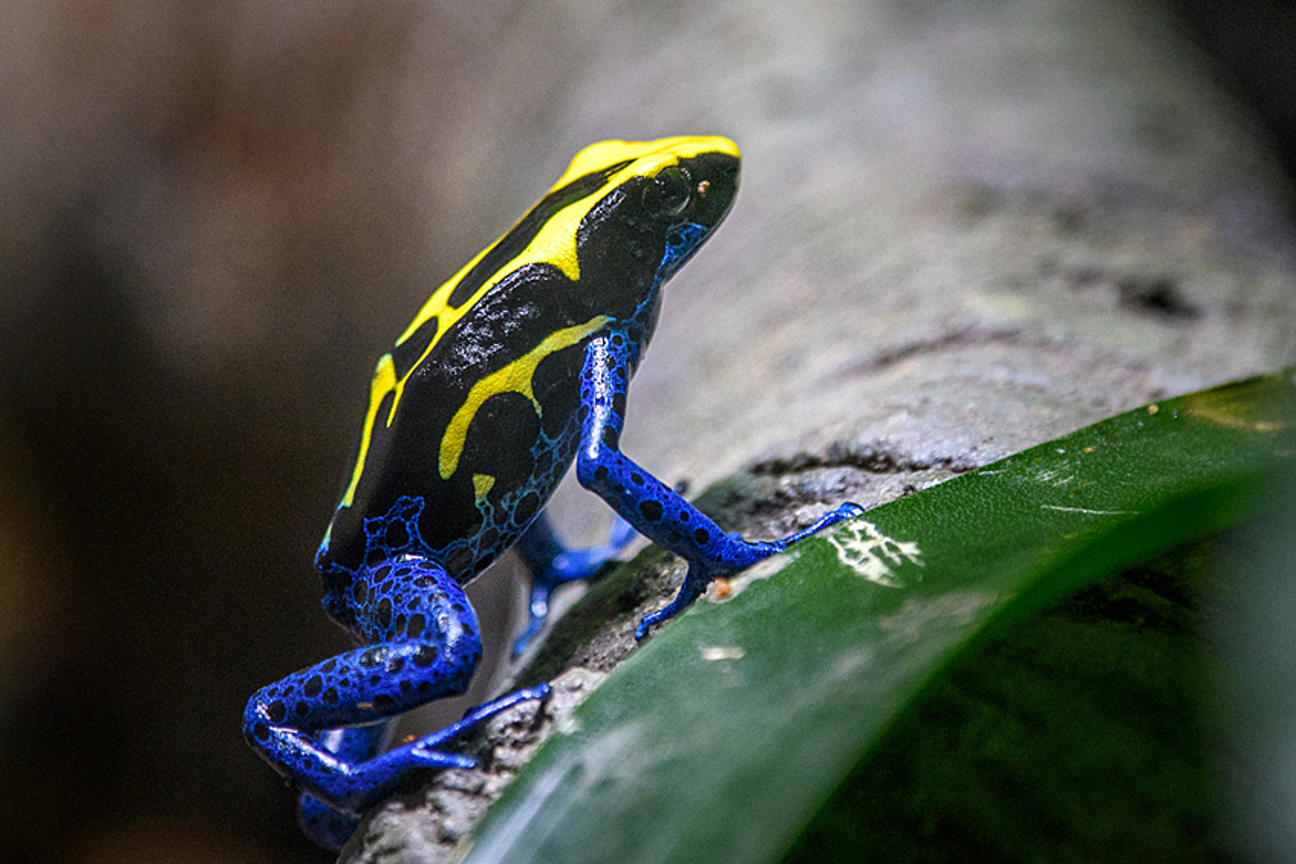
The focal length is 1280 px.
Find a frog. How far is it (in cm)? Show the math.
Position in the image: (501, 467)
Opposite edges: (305, 828), (684, 136)
Size in pixels = √((684 − 305)² + (828 − 136)²) = 789 px
Real size ≈ 6.0 cm
Depth = focal length × real size ÷ size in pixels = 1280 × 6.0 ÷ 789 = 9.7 cm
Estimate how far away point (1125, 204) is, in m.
0.123
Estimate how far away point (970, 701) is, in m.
0.063
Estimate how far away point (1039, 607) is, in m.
0.064
